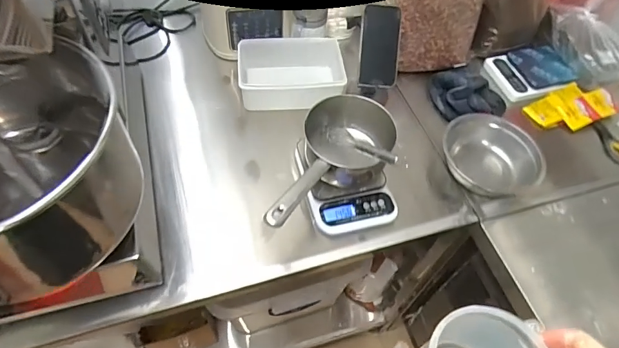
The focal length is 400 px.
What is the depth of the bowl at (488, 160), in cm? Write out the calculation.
Edges: (444, 156), (544, 156)
Real span ~ 19.2 cm
Span in the image = 544 - 444 = 100 px
Distance = focal length * real span / span in the image = 400 * 19.2 / 100 = 76.8 cm
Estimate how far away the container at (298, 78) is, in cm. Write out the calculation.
Edges: (237, 75), (345, 72)
Real span ~ 23.5 cm
Span in the image = sqrt((345 - 237)**2 + (75 - 72)**2) = 108 px
Distance = focal length * real span / span in the image = 400 * 23.5 / 108 = 87.0 cm
